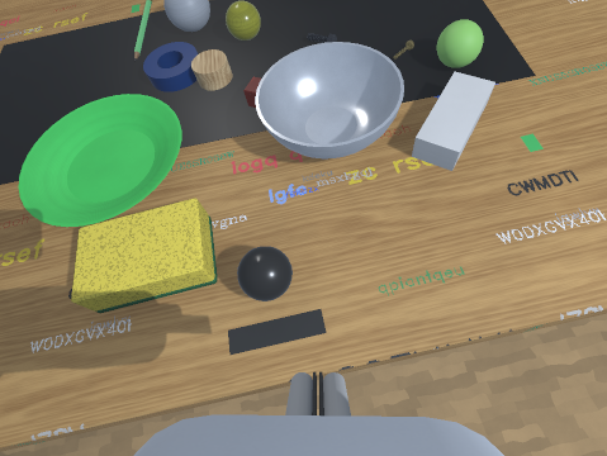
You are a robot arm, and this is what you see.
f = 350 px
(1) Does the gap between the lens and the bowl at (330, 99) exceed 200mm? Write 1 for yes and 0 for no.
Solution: 1
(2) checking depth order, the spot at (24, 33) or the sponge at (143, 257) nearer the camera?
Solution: The sponge at (143, 257) is nearer.
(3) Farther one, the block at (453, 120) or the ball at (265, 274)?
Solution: The block is farther.
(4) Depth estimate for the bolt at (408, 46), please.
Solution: Depth: 402mm.
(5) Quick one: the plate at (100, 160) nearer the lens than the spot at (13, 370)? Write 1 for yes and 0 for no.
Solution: 0
